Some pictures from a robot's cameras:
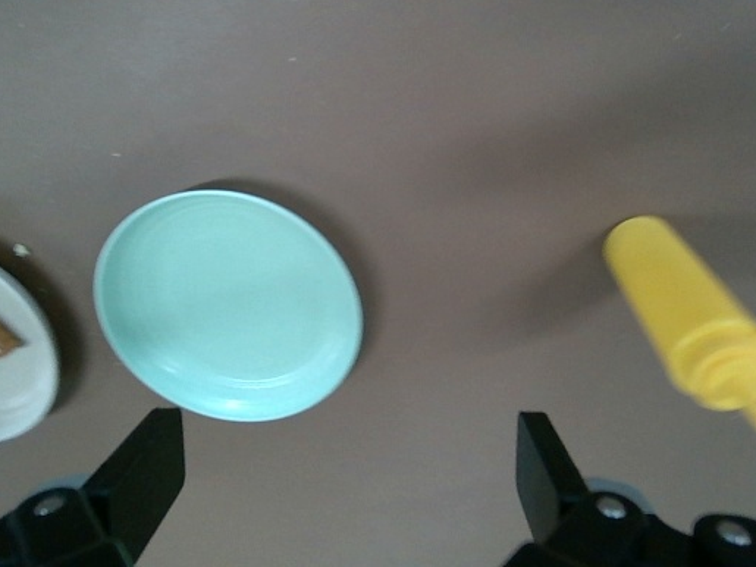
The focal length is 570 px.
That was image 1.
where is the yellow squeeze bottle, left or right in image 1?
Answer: Right.
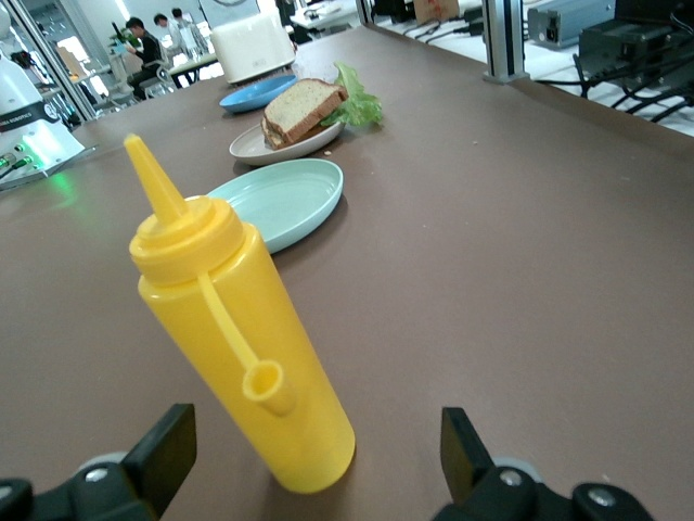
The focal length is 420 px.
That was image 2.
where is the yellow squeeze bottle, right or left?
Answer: Left.
